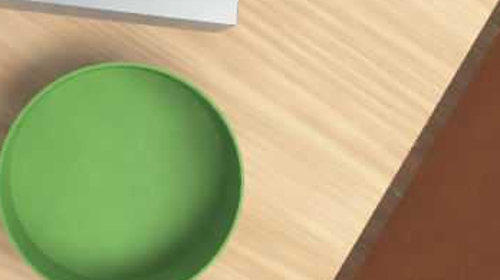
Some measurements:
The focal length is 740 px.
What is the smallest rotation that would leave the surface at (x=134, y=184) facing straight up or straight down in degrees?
approximately 0°

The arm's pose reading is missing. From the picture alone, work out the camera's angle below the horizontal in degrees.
approximately 77°

